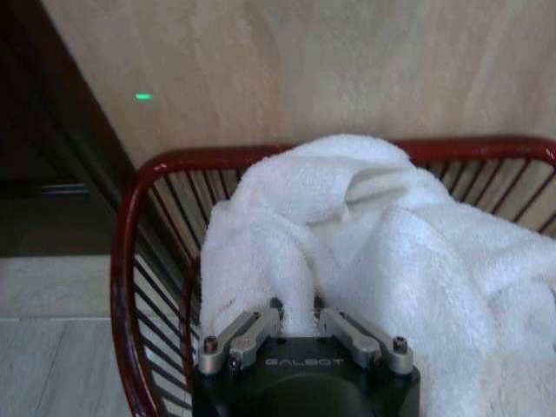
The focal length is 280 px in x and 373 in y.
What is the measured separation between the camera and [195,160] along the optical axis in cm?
27.1

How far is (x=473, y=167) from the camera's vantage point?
0.28m

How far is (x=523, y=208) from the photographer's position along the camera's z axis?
0.32 meters

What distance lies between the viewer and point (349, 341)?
0.14 meters

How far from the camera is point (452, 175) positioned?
0.947 feet
